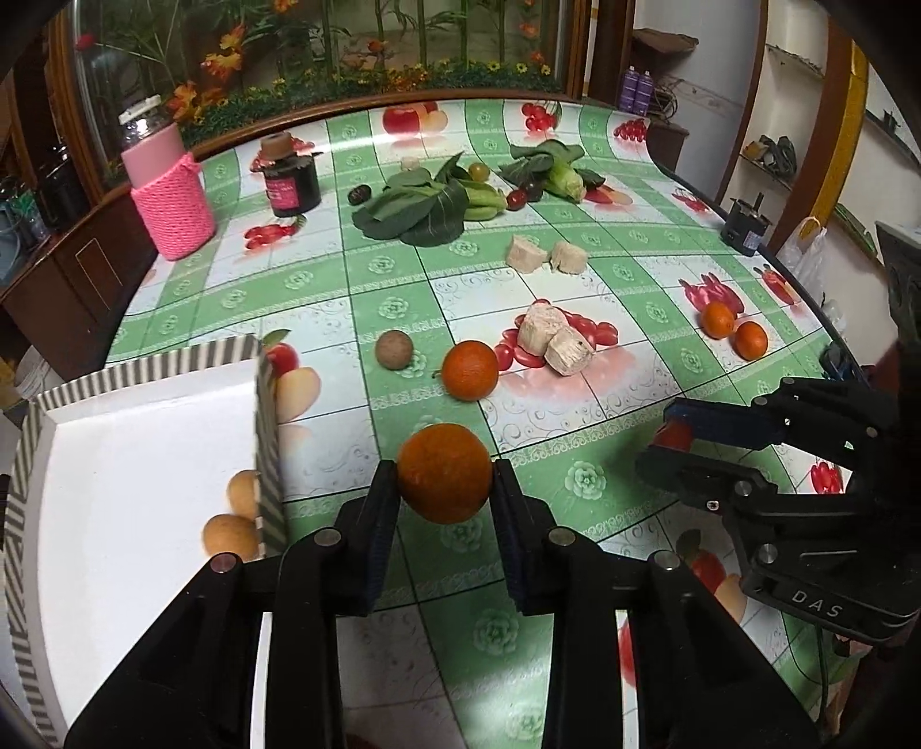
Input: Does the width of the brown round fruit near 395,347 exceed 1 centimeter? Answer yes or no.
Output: Yes
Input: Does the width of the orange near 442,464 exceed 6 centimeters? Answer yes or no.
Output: No
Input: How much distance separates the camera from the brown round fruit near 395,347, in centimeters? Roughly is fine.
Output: Roughly 19 centimeters.
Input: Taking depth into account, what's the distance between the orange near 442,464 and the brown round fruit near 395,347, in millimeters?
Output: Estimated: 102 millimeters.
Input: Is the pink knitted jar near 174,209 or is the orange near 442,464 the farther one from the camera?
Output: The pink knitted jar is the more distant one.
